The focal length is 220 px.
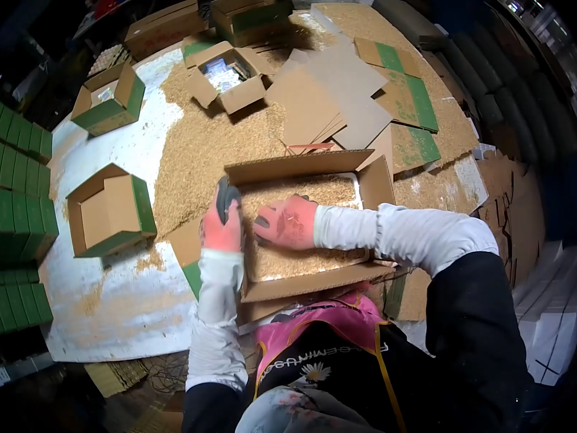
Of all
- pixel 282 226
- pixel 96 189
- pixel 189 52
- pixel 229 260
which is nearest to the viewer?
pixel 229 260

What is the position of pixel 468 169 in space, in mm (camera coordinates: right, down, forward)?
(786, -198, 709)

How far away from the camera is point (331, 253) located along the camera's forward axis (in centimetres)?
41.0

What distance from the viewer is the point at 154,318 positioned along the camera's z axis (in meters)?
0.571

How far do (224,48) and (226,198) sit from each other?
23.91 inches

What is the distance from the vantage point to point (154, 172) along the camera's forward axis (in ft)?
2.086

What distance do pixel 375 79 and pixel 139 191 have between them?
83.5 cm

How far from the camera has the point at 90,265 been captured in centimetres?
57.1

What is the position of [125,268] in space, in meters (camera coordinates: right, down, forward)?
(-0.555, 0.181, 0.591)

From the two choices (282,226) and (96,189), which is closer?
(282,226)

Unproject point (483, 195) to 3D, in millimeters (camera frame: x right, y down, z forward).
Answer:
(871, -87, 698)

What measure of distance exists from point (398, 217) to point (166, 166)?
2.172 feet

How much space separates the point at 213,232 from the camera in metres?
0.272

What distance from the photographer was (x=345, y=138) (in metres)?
0.587

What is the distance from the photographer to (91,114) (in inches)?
20.15

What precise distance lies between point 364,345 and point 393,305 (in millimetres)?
1102

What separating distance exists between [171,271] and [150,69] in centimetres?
91.7

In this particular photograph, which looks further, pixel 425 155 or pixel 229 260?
pixel 425 155

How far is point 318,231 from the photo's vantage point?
321 mm

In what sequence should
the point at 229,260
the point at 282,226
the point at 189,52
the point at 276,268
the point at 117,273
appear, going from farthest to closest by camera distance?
the point at 189,52, the point at 117,273, the point at 276,268, the point at 282,226, the point at 229,260

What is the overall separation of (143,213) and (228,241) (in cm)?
46.0

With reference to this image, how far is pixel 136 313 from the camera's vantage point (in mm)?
571
